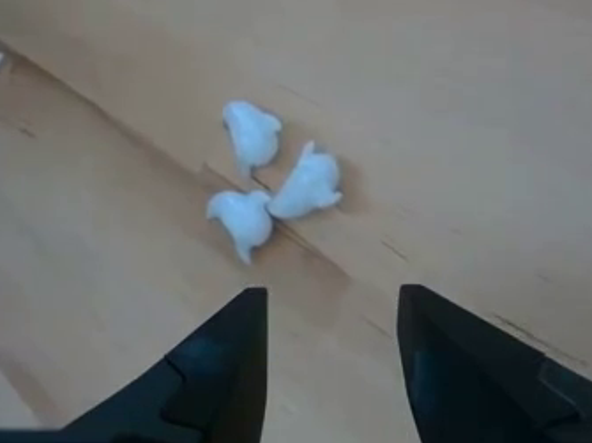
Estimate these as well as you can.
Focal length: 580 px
1. How wide is the small white trinket at (253, 126), so I know how far to open the claw?
1.7 centimetres
